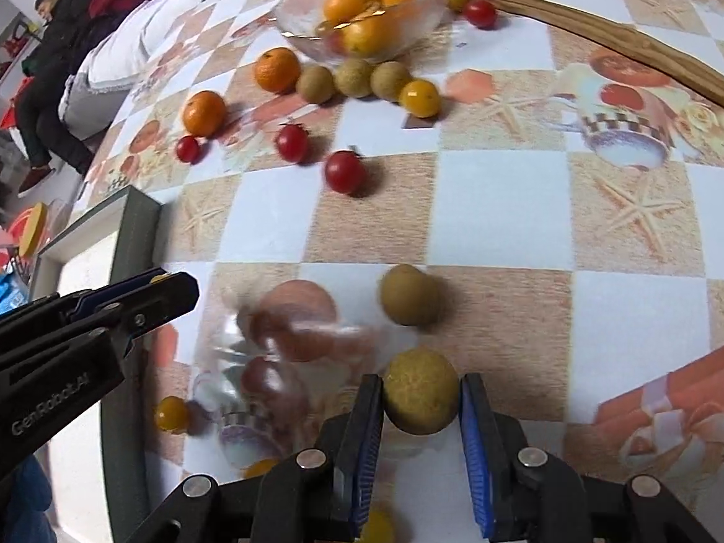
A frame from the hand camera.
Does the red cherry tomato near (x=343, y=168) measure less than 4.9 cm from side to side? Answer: yes
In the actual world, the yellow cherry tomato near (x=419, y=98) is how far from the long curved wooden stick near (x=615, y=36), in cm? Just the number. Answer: 13.5
